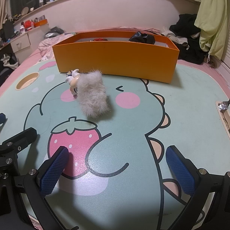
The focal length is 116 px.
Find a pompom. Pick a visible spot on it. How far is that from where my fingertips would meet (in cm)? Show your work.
Where the fingertips would meet: pixel (118, 145), depth ≈ 12.9 cm
Pompom: pixel (93, 97), depth ≈ 12.7 cm
Ahead = object depth − fingertip depth = 12.7 − 12.9 = -0.2 cm
Right of the fingertips ≈ -2.8 cm
Down from the fingertips ≈ -5.5 cm
Total distance = √(ahead² + right² + down²) = √((-0.2)² + (-2.8)² + (-5.5)²) = 6.2 cm
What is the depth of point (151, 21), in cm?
92.3
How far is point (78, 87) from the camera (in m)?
0.127
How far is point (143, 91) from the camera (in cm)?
17.8
